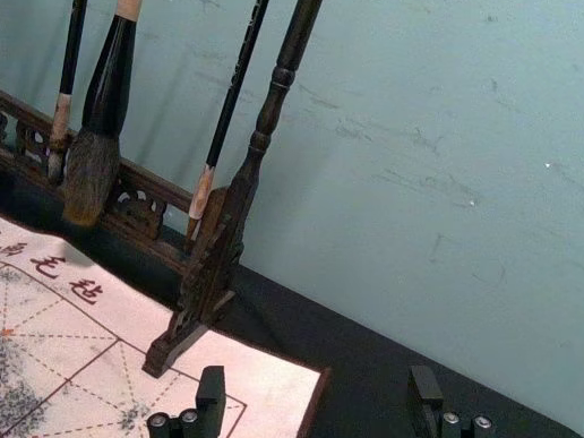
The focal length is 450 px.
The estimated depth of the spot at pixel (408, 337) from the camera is 41.4 centimeters.
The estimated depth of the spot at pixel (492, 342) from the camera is 39.6 centimeters.
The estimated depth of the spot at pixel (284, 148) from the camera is 40.5 centimeters.
